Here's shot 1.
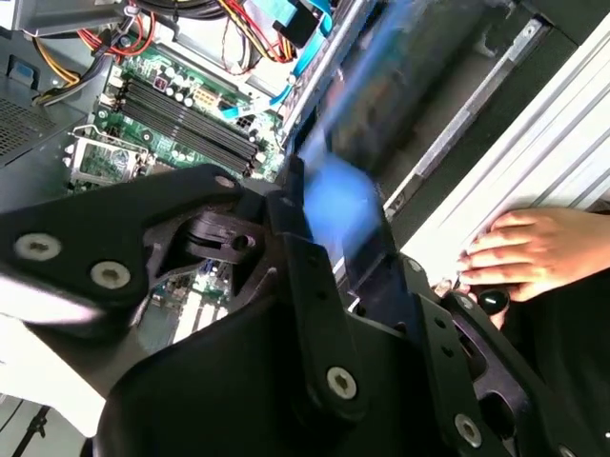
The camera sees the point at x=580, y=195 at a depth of 43 centimeters.
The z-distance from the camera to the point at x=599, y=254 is 41 centimeters.
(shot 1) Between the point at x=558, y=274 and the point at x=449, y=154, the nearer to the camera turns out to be the point at x=449, y=154.
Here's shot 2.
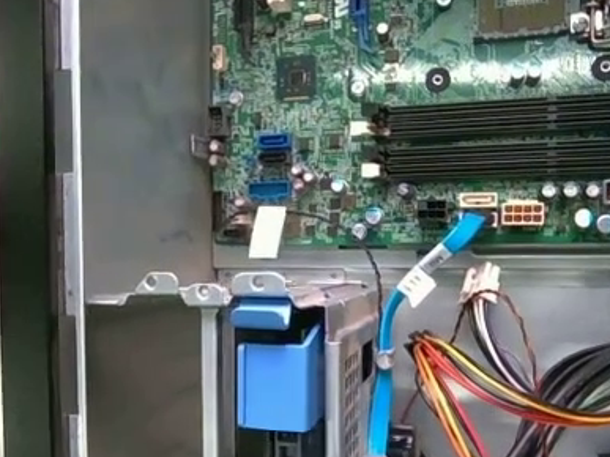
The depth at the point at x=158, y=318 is 29 centimeters.
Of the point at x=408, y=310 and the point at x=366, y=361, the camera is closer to the point at x=366, y=361.
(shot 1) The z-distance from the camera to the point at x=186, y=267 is 10 centimeters.
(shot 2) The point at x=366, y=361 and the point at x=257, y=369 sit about 8 centimeters from each other.
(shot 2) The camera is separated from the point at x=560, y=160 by 29 centimeters.
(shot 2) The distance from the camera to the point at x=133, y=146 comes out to 28 centimeters.
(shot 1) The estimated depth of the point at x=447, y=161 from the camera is 22 centimeters.
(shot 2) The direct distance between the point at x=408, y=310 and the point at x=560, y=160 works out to 10 centimeters.
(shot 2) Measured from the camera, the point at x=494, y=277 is 30 centimeters away.
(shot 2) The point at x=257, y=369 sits 19 centimeters from the camera.
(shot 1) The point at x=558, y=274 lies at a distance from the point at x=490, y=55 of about 31 centimeters.
